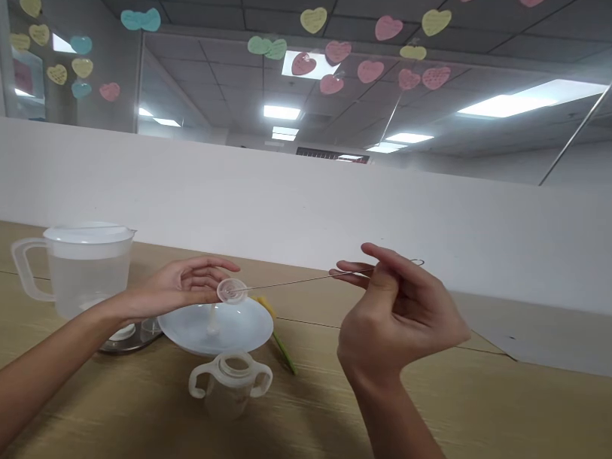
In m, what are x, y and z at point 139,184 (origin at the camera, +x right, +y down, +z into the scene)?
(-0.613, -0.229, 0.773)

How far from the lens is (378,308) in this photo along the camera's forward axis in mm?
177

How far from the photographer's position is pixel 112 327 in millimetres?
178

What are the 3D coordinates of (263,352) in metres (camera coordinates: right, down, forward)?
(-0.073, 0.283, 0.405)

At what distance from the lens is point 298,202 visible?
0.991m

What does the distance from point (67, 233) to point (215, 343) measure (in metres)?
0.345

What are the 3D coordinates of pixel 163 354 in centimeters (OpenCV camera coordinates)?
(-22.3, 27.0, 32.9)

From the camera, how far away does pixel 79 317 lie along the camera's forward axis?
0.536 feet

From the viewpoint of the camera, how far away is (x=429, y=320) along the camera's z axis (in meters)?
0.175

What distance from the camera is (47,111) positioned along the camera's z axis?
4.277 feet

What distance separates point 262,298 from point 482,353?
49.4 centimetres

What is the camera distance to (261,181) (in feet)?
3.138

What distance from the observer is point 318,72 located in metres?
2.731

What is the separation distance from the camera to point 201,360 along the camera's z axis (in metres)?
0.342
